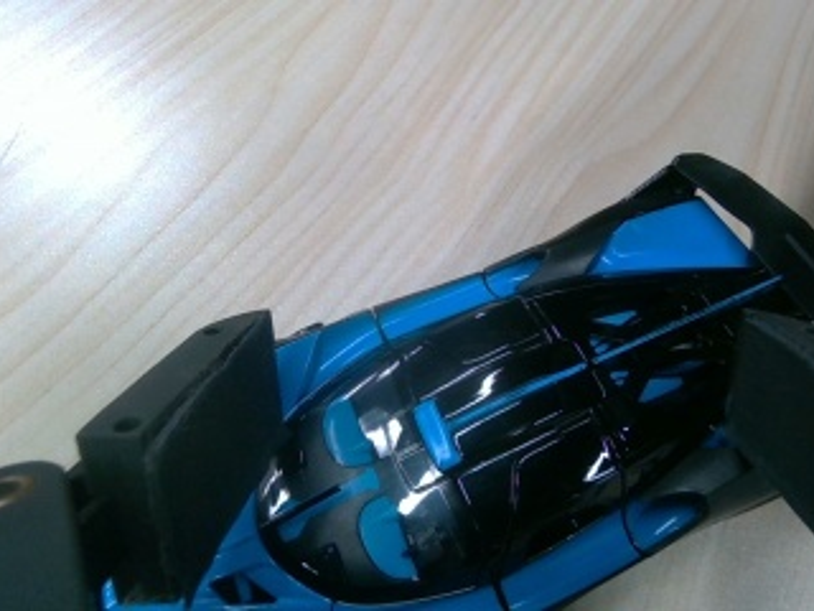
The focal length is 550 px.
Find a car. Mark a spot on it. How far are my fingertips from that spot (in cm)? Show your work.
Where the fingertips would meet: at (497, 342), depth ≈ 11.4 cm
Car: at (507, 449), depth ≈ 8.8 cm
Forward = object depth − fingertip depth = 8.8 − 11.4 = -2.6 cm
Right of the fingertips ≈ 0.0 cm
Down from the fingertips ≈ 1.6 cm
Distance = √(forward² + right² + down²) = √((-2.6)² + 0.0² + 1.6²) = 3.1 cm
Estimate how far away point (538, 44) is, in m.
0.19
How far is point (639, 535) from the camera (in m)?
0.09
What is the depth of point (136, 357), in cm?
13.0
